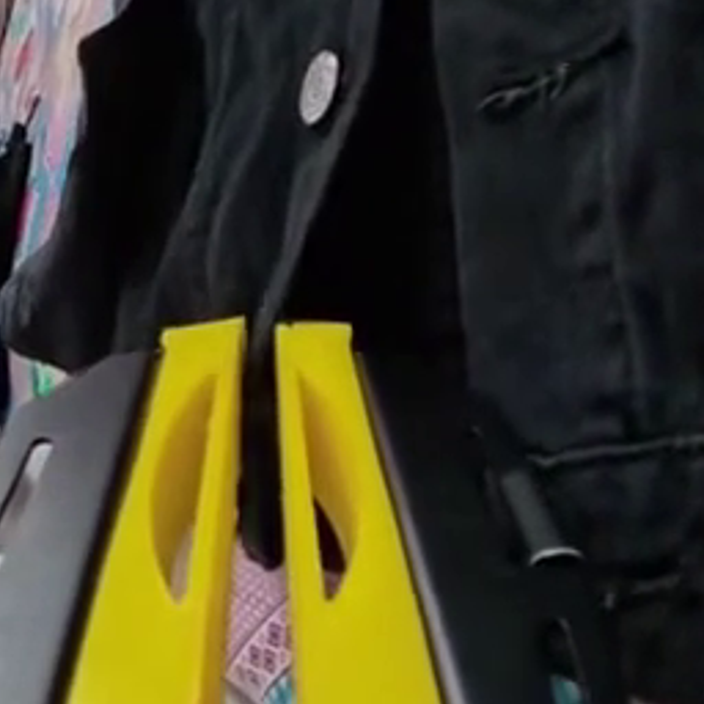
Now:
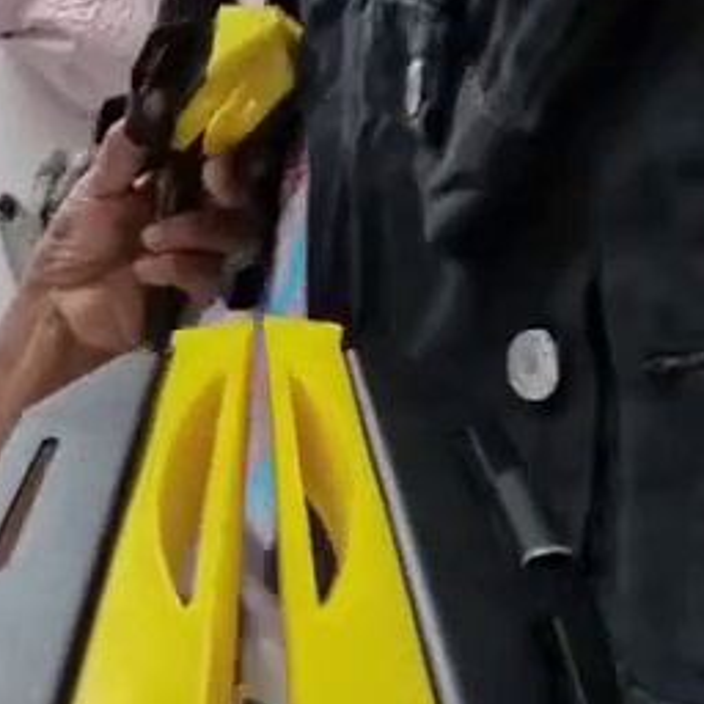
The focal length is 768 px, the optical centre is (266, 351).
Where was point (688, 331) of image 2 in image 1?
[535, 57]
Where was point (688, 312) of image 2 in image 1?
[534, 36]
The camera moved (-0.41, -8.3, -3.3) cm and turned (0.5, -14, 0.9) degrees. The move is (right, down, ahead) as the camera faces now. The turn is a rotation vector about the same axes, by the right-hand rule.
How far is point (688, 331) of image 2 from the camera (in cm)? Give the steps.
Same point in image 1: (535, 57)
Lens distortion: too large to triangulate
Depth ≈ 22.4 cm
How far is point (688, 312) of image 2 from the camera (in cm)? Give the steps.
Same point in image 1: (534, 36)
Lens distortion: too large to triangulate
Depth ≈ 22.3 cm
